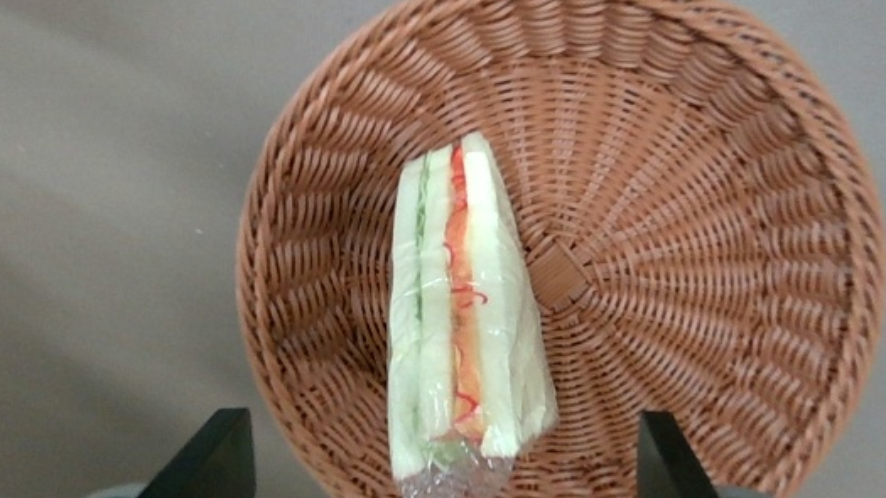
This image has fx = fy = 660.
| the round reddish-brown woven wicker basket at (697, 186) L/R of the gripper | right |
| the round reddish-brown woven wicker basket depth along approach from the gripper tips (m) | 0.17 |
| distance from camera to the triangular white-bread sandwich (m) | 0.26 |
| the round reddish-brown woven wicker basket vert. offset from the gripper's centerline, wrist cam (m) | up by 0.04 |
